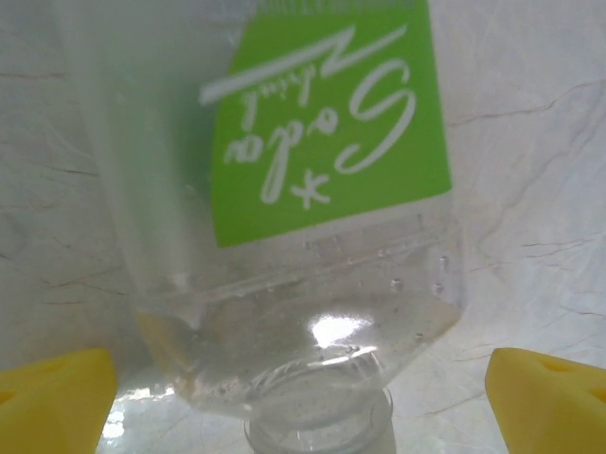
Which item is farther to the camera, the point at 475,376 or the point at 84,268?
the point at 475,376

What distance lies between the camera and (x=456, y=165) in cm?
12.2

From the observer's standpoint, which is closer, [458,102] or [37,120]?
[37,120]

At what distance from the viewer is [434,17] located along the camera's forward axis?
0.114 m

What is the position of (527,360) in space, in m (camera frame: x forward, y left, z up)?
(0.080, -0.050, -0.029)

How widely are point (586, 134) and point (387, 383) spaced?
4.62 inches

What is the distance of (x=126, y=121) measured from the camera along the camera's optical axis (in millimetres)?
92

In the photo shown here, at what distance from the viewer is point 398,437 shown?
0.126 m

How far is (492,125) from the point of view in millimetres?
125

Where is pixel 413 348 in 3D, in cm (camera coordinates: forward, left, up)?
(12.1, -3.8, -3.9)

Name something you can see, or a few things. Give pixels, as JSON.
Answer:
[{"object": "green-labelled bottle", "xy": [312, 189]}]

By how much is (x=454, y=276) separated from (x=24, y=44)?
13.7cm

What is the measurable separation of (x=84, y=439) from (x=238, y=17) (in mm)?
108

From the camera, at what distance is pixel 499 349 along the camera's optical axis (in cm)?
8.9

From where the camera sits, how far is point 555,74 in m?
0.130

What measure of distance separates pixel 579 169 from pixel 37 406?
6.99 inches

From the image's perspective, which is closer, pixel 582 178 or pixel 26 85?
pixel 26 85

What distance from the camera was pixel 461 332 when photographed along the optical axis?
13.0cm
